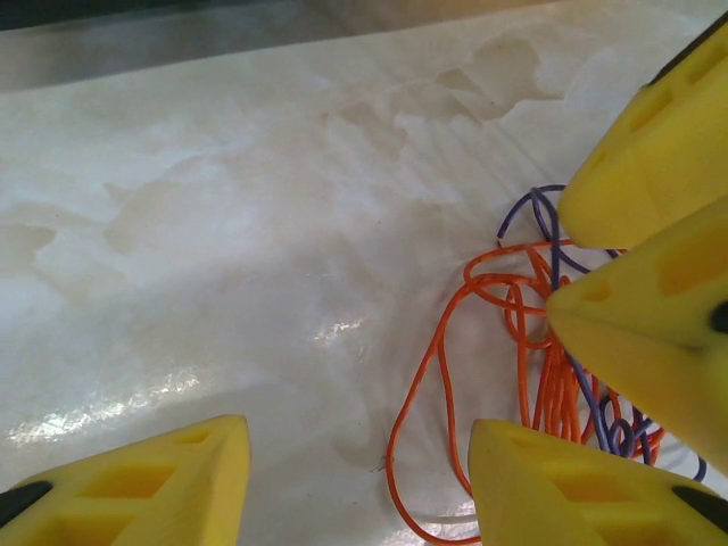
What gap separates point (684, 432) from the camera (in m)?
0.065

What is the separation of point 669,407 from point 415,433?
0.239 feet

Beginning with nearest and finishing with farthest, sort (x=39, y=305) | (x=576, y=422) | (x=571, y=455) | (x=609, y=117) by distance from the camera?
(x=571, y=455), (x=39, y=305), (x=576, y=422), (x=609, y=117)

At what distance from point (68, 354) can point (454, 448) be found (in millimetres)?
105

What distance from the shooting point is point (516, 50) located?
155mm

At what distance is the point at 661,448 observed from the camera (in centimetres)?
14.3

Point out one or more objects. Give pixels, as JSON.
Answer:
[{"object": "cables", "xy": [545, 388]}]

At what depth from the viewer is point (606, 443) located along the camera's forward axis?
13.3cm

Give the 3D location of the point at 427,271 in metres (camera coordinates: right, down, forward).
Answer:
(0.021, -0.002, 0.135)

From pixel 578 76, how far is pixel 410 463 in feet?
0.472

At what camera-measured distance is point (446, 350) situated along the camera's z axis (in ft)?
0.433

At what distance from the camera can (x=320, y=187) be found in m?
0.131

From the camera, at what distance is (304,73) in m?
0.136

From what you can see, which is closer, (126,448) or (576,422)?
(126,448)

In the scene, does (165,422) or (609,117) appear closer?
(165,422)

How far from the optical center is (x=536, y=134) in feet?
0.495

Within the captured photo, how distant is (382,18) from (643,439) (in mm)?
158

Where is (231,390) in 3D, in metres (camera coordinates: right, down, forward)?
(-0.033, 0.030, 0.117)
